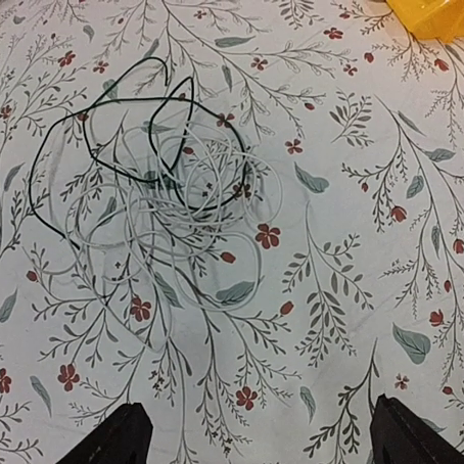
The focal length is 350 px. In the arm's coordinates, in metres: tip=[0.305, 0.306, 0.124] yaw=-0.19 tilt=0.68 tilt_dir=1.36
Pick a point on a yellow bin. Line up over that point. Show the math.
Yellow bin: at (430, 19)
Where the gripper would land: (256, 371)
Gap right in the image ≈ 0.155 m
Gap up in the image ≈ 0.263 m
Image right, in the arm's axes = (cos(yaw), sin(yaw)) = (cos(-0.19), sin(-0.19)) = (0.982, -0.189)
Image up, in the arm's axes = (-sin(yaw), cos(yaw)) = (0.189, 0.982)
Move = gap right * image right + gap up * image up = 0.155 * (0.982, -0.189) + 0.263 * (0.189, 0.982) = (0.202, 0.229) m
Target = tip + move = (0.305, 0.306) + (0.202, 0.229) = (0.507, 0.535) m
Length of the move = sqrt(0.202^2 + 0.229^2) = 0.305 m
Lined up before moving (within 0.02 m)? 0.305 >= 0.02, so no
